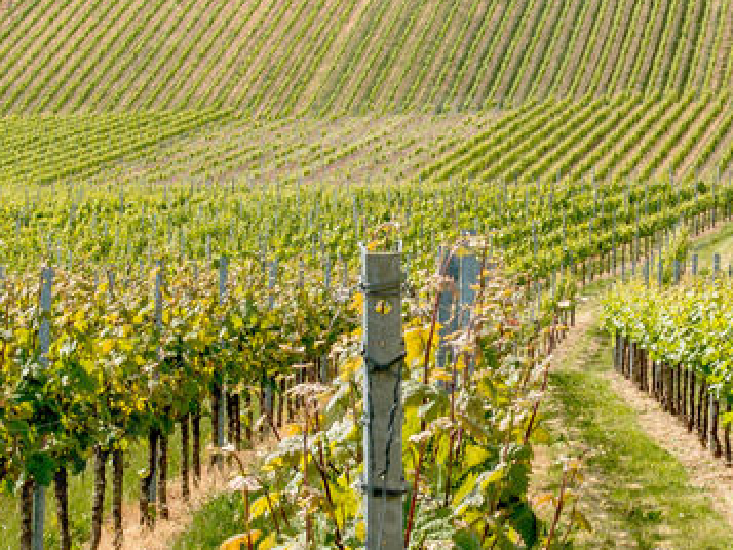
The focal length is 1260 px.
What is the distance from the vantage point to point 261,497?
3719mm

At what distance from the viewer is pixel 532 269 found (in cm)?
3270

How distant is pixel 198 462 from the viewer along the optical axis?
49.2ft

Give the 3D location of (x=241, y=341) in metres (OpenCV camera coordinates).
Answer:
(-1.21, 0.65, 12.87)

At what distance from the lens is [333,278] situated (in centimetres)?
2172

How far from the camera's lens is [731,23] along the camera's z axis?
6386cm

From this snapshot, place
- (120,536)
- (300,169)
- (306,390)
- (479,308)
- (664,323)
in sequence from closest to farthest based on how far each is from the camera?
(306,390) → (479,308) → (120,536) → (664,323) → (300,169)

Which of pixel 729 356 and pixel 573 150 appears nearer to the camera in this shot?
pixel 729 356

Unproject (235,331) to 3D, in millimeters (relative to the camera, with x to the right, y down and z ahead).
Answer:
(-1228, 528, 12485)

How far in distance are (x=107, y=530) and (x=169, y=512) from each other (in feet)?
2.60

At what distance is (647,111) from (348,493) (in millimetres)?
53674

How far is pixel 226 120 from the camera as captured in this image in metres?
60.7

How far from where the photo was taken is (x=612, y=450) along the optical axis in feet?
48.2

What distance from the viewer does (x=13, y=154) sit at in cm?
5655

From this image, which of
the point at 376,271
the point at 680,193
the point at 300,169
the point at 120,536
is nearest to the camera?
the point at 376,271

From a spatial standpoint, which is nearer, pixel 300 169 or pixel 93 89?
pixel 300 169

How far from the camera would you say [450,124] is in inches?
2235

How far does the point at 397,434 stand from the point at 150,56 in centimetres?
6824

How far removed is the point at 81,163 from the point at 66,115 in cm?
991

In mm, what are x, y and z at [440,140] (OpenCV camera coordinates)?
(3210, -5775, 53729)

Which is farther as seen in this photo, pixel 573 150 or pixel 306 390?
pixel 573 150

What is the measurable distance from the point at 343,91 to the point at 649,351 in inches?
1760

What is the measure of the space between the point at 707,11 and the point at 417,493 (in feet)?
217
